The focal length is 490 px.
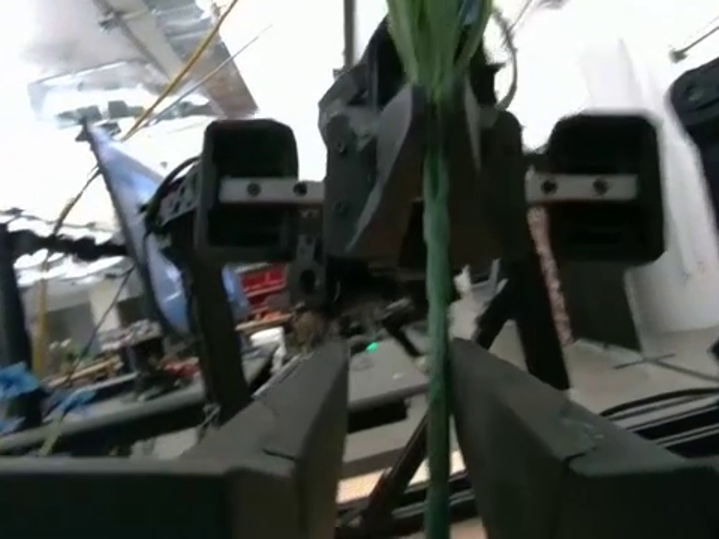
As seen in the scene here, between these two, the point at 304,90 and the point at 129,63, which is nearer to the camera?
the point at 129,63

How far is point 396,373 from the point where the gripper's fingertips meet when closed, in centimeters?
92.1

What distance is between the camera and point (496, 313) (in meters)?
0.528

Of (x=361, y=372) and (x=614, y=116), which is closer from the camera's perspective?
(x=614, y=116)

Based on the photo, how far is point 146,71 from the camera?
326.6 cm

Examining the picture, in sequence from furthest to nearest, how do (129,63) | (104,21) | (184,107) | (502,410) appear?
(184,107)
(129,63)
(104,21)
(502,410)

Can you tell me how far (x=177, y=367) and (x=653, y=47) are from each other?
4402mm

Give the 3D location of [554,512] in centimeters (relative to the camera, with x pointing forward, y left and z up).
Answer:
(5.9, -2.4, -3.0)

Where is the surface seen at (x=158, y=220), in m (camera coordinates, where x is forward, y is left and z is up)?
(0.463, 0.193, 0.047)

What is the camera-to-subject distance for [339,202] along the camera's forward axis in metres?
0.184

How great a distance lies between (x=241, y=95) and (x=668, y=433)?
361.5cm

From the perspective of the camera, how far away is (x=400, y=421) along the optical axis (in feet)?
2.922

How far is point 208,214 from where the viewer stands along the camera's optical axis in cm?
20.0

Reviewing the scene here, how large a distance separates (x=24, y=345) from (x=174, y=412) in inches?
13.18

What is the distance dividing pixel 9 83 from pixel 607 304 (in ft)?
14.882

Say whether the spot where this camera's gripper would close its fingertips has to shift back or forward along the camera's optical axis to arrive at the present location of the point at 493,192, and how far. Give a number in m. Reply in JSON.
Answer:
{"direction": "forward", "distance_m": 0.069}

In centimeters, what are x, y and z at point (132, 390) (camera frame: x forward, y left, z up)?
(100.6, 47.6, -25.3)

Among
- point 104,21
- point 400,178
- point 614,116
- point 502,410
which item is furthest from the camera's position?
point 104,21

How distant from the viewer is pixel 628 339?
3.678 metres

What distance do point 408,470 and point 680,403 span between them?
0.385m

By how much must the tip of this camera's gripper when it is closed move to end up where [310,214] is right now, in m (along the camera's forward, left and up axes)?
(0.099, 0.030, 0.043)

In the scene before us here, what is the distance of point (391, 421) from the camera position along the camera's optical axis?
88.6 centimetres

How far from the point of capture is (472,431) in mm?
87

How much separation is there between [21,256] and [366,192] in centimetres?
97.5

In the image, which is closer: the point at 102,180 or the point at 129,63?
the point at 102,180

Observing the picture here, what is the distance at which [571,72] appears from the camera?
3.958m

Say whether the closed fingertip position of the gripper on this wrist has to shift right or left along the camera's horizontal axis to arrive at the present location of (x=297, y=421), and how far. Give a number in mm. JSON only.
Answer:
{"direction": "left", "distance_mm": 18}
